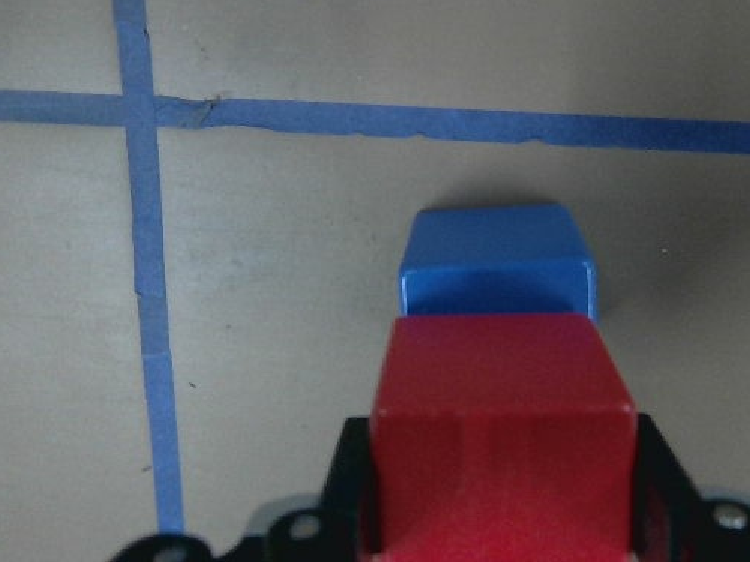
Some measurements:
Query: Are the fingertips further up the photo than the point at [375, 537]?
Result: Yes.
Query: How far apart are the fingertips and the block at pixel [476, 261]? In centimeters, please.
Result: The gap from the gripper tips to the block at pixel [476, 261] is around 5 centimetres.
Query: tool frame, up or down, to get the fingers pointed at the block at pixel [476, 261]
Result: To aim directly at the block at pixel [476, 261], the end effector must shift, in its own frame, up.
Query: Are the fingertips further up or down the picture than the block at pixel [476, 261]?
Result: In the picture, the fingertips appear further down.
